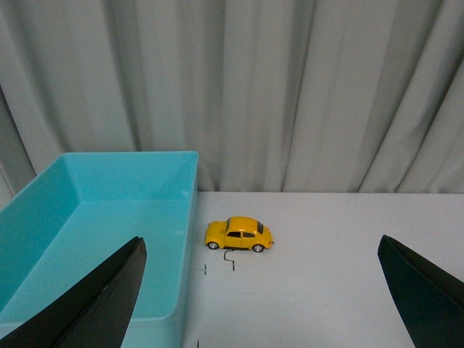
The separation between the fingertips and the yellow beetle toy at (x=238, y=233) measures 0.34 metres.
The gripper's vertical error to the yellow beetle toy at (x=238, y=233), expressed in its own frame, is 0.22 metres down.
